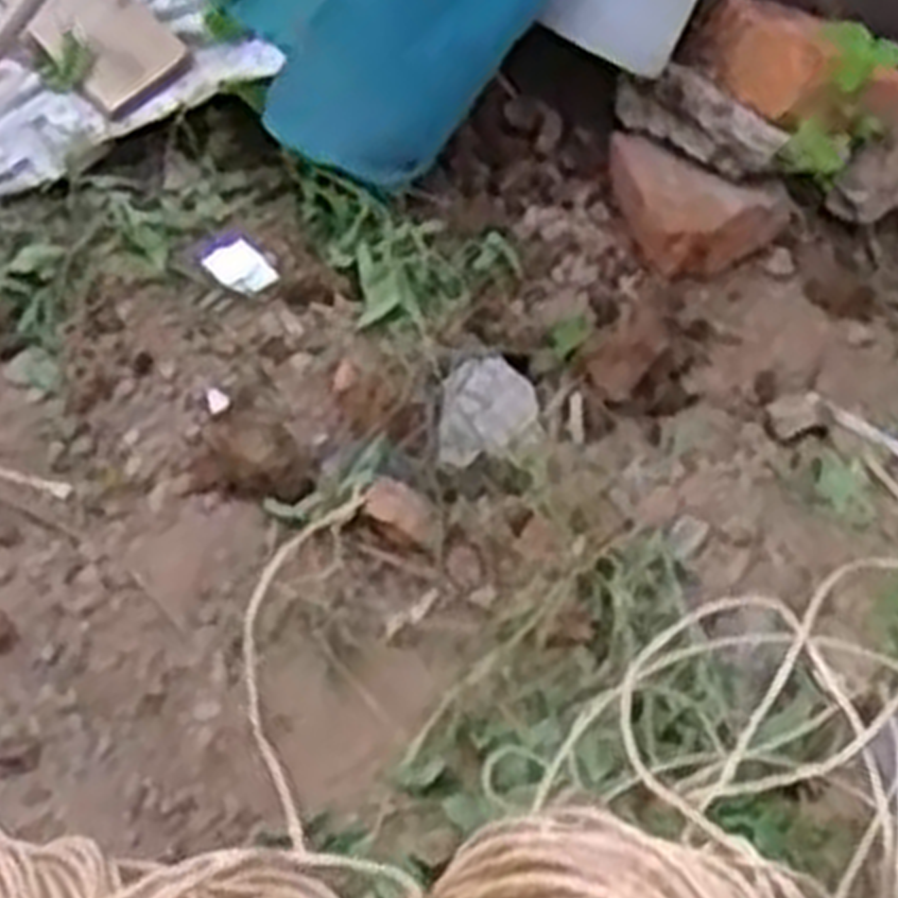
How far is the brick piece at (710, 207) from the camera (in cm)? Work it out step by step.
Edges: (608, 156), (790, 221)
Actual size ≈ 14.7 cm
Apparent size = √((790 − 608)² + (221 − 156)²) = 193 px
Focal length ≈ 1650 px
Depth = focal length × actual size ÷ apparent size = 1650 × 14.7 ÷ 193 = 125.7 cm
